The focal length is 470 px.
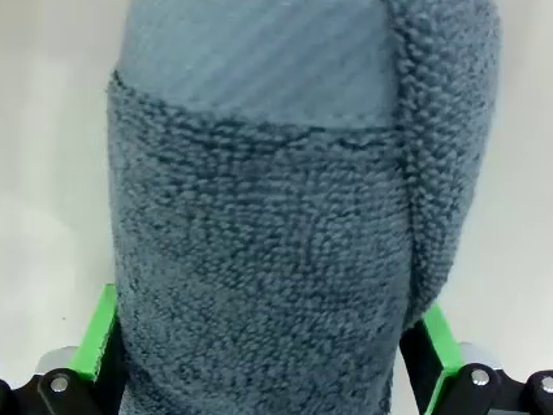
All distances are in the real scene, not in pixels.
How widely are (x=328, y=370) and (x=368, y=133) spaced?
0.170 feet

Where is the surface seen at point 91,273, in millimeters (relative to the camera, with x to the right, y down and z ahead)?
(-68, 25, 164)

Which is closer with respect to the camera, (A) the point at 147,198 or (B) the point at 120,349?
(A) the point at 147,198

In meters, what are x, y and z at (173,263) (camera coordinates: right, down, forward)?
(-0.021, 0.011, 0.094)

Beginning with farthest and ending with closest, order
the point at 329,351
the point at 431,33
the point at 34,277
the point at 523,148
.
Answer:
the point at 34,277
the point at 523,148
the point at 329,351
the point at 431,33

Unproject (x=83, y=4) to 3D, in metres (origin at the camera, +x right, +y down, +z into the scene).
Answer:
(-0.059, -0.061, 0.126)

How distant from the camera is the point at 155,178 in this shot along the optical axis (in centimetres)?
8.9

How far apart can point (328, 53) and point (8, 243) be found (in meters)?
0.147

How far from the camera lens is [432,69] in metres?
0.077

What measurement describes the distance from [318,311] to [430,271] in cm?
2.6

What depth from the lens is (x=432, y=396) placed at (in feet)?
0.339

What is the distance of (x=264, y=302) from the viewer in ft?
0.302

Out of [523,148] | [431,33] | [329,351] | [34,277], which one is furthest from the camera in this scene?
[34,277]

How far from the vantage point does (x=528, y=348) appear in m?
0.171

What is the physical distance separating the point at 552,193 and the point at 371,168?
0.324 ft

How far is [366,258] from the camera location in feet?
0.295

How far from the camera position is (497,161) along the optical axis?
14.0 cm

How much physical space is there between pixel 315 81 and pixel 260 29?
0.041 ft

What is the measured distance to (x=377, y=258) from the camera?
0.298 ft

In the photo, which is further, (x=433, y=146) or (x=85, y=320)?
(x=85, y=320)

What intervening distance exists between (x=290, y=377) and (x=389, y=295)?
0.028 m

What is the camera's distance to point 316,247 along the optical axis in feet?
0.287
